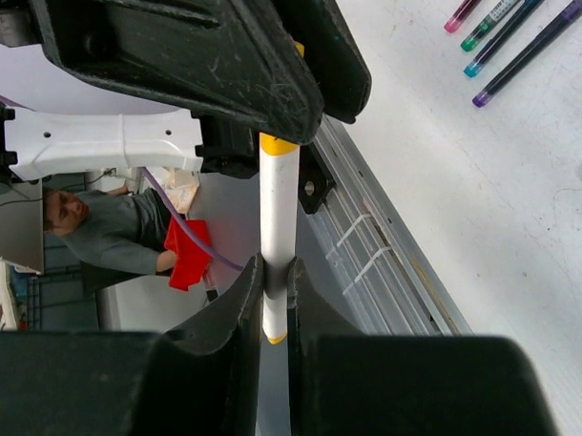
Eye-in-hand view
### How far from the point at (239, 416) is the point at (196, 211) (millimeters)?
955 millimeters.

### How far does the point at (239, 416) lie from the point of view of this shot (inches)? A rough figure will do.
3 inches.

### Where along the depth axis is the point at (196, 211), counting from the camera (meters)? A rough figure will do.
1.00 meters.

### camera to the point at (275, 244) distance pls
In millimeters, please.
133 millimeters.

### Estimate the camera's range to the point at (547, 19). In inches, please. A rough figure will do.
10 inches.

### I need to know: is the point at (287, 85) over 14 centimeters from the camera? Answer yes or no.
No.

